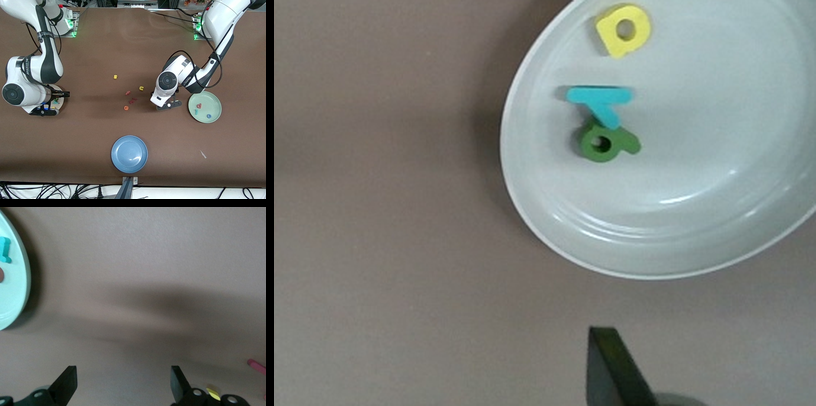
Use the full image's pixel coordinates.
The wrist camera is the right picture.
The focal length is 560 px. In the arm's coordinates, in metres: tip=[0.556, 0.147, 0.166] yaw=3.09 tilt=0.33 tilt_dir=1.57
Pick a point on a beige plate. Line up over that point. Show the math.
Beige plate: at (809, 204)
Going straight down, the gripper lands at: (436, 111)
Offset right in the image ≈ 0.216 m
Offset up in the image ≈ -0.054 m
Image right, in the arm's axes = (cos(yaw), sin(yaw)) = (cos(3.09), sin(3.09)) = (-0.999, 0.052)
Image up, in the arm's axes = (-sin(yaw), cos(yaw)) = (-0.052, -0.999)
Move = offset right × image right + offset up × image up = 0.216 × (-0.999, 0.052) + (-0.054) × (-0.052, -0.999) = (-0.213, 0.065) m
New position = tip + move = (0.556, 0.147) + (-0.213, 0.065) = (0.343, 0.212) m
Length of the move = √((-0.213)² + 0.065²) = 0.223 m
Already lined up (within 0.02 m)? 0.223 ≥ 0.02, so no
